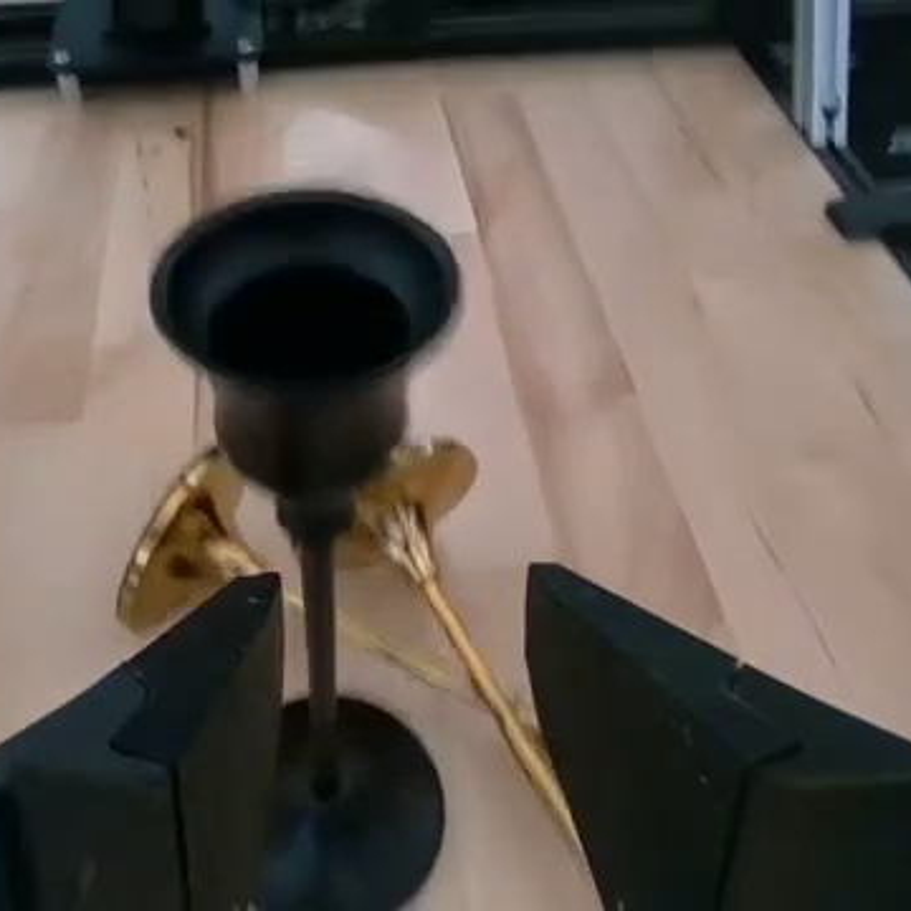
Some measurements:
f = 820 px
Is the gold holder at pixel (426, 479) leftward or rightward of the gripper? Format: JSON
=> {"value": "right"}
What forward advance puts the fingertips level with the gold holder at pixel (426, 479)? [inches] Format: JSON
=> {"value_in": 5.3}
